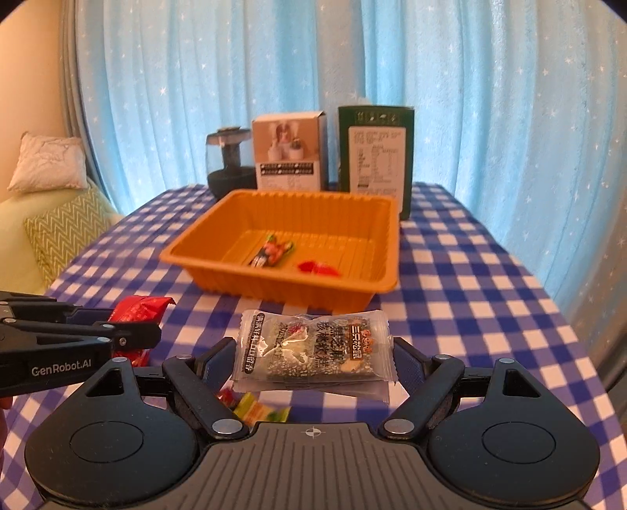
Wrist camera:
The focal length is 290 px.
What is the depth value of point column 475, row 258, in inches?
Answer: ~15.3 in
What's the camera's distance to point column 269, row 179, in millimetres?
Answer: ~570 mm
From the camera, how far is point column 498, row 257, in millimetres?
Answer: ~387 mm
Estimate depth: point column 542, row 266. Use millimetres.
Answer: ~691 mm
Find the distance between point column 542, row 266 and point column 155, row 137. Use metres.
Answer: ~1.429 m
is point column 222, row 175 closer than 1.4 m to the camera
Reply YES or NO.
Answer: YES
